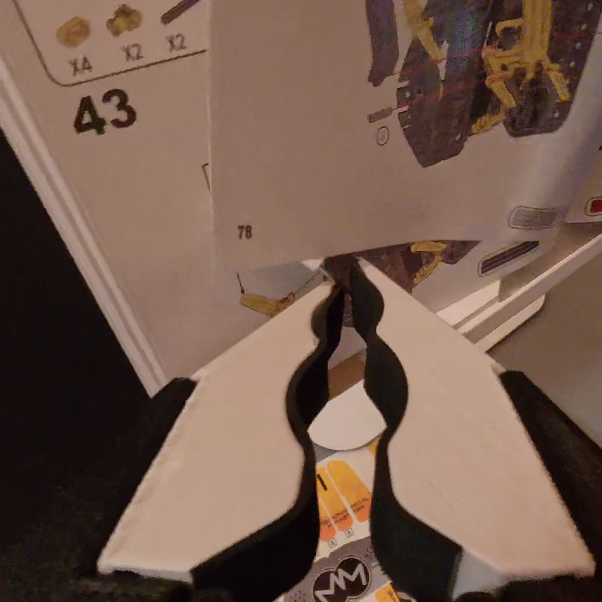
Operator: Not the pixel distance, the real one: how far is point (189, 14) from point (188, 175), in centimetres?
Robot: Looks like 3.4 cm.
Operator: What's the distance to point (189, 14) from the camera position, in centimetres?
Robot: About 11.5 cm from the camera.
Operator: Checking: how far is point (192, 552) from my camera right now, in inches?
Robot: Close to 2.6 in.
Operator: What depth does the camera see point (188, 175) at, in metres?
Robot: 0.129 m.
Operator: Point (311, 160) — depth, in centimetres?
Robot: About 14.0 cm.
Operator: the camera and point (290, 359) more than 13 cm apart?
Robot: No.
